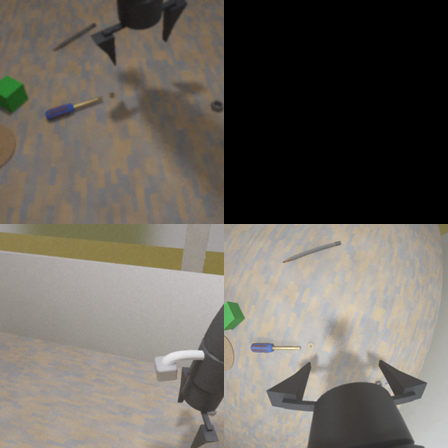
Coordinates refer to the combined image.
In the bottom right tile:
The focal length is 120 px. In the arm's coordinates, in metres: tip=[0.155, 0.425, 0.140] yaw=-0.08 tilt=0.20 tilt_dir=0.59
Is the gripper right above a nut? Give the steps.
Nut: pixel (311, 347)
Where the gripper would land: (334, 348)
Offset right in the image ≈ -0.049 m
Offset up in the image ≈ 0.005 m
Image right, in the arm's axes = (cos(yaw), sin(yaw)) = (cos(-0.08), sin(-0.08)) = (0.997, -0.080)
Image up, in the arm's axes = (-sin(yaw), cos(yaw)) = (0.080, 0.997)
Move = offset right × image right + offset up × image up = -0.049 × (0.997, -0.080) + 0.005 × (0.080, 0.997) = (-0.048, 0.009) m
New position = tip + move = (0.155, 0.425) + (-0.048, 0.009) = (0.107, 0.434) m
Distance to move = √((-0.048)² + 0.009²) = 0.049 m
Lined up (within 0.02 m)? 0.049 ≥ 0.02, so no
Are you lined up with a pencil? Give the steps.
Pencil: pixel (313, 250)
Where the gripper would land: (334, 348)
Offset right in the image ≈ -0.043 m
Offset up in the image ≈ 0.208 m
Image right, in the arm's axes = (cos(yaw), sin(yaw)) = (cos(-0.08), sin(-0.08)) = (0.997, -0.080)
Image up, in the arm's axes = (-sin(yaw), cos(yaw)) = (0.080, 0.997)
Move = offset right × image right + offset up × image up = -0.043 × (0.997, -0.080) + 0.208 × (0.080, 0.997) = (-0.026, 0.211) m
New position = tip + move = (0.155, 0.425) + (-0.026, 0.211) = (0.129, 0.636) m
Distance to move = √((-0.026)² + 0.211²) = 0.213 m
Lined up (within 0.02 m)? 0.213 ≥ 0.02, so no
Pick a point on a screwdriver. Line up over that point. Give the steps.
Screwdriver: pixel (270, 348)
Where the gripper would land: (334, 348)
Offset right in the image ≈ -0.130 m
Offset up in the image ≈ 0.009 m
Image right, in the arm's axes = (cos(yaw), sin(yaw)) = (cos(-0.08), sin(-0.08)) = (0.997, -0.080)
Image up, in the arm's axes = (-sin(yaw), cos(yaw)) = (0.080, 0.997)
Move = offset right × image right + offset up × image up = -0.130 × (0.997, -0.080) + 0.009 × (0.080, 0.997) = (-0.129, 0.019) m
New position = tip + move = (0.155, 0.425) + (-0.129, 0.019) = (0.026, 0.444) m
Distance to move = √((-0.129)² + 0.019²) = 0.130 m
Already lined up (within 0.02 m)? 0.130 ≥ 0.02, so no
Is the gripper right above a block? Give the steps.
Block: pixel (229, 315)
Where the gripper would land: (334, 348)
Offset right in the image ≈ -0.206 m
Offset up in the image ≈ 0.077 m
Image right, in the arm's axes = (cos(yaw), sin(yaw)) = (cos(-0.08), sin(-0.08)) = (0.997, -0.080)
Image up, in the arm's axes = (-sin(yaw), cos(yaw)) = (0.080, 0.997)
Move = offset right × image right + offset up × image up = -0.206 × (0.997, -0.080) + 0.077 × (0.080, 0.997) = (-0.199, 0.093) m
New position = tip + move = (0.155, 0.425) + (-0.199, 0.093) = (-0.044, 0.518) m
Distance to move = √((-0.199)² + 0.093²) = 0.220 m
Lined up (within 0.02 m)? 0.220 ≥ 0.02, so no
